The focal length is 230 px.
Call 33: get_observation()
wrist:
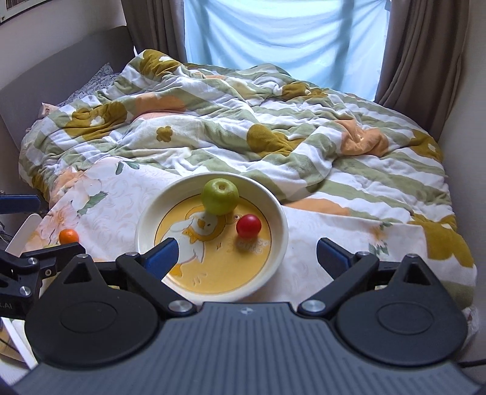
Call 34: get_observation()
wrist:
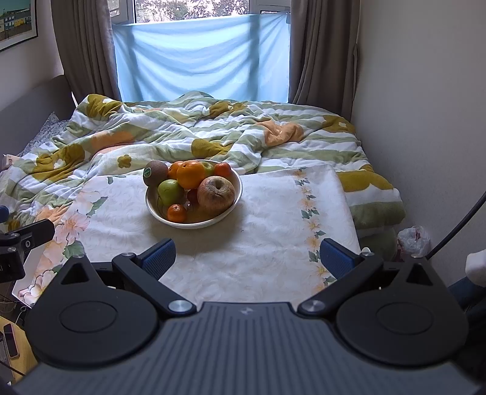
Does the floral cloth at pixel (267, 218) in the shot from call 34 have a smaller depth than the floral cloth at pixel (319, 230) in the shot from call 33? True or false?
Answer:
false
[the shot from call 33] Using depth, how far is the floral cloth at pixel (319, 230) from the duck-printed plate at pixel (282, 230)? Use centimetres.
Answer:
7.5 cm
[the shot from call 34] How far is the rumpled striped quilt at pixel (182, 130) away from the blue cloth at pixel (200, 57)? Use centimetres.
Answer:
76.9 cm
